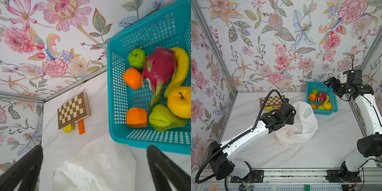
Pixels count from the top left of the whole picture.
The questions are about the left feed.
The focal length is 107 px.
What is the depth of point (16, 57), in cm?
46.9
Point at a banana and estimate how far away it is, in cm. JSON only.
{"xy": [181, 69], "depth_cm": 30.9}
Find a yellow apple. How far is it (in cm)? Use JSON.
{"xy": [185, 102], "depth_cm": 26.1}
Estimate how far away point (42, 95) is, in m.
0.857
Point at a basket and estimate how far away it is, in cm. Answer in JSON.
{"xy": [176, 149], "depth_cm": 23.0}
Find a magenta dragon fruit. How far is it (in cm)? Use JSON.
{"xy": [159, 66], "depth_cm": 30.6}
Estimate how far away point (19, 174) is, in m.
0.068
